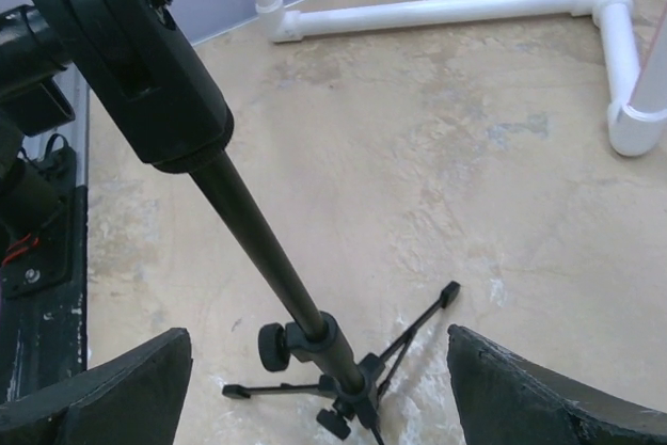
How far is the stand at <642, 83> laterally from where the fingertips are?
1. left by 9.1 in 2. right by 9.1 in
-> 2.
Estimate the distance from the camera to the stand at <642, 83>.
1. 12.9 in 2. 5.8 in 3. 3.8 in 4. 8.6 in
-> 1.
